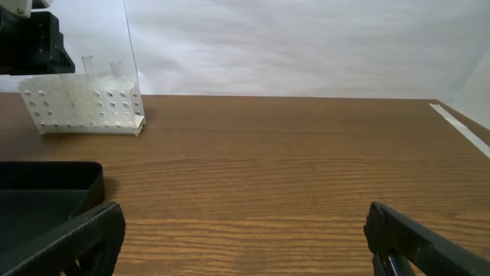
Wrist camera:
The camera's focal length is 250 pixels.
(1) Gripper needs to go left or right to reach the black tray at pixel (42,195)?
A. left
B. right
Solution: A. left
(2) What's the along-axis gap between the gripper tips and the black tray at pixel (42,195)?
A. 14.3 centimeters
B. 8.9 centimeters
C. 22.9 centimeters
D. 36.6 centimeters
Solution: A. 14.3 centimeters
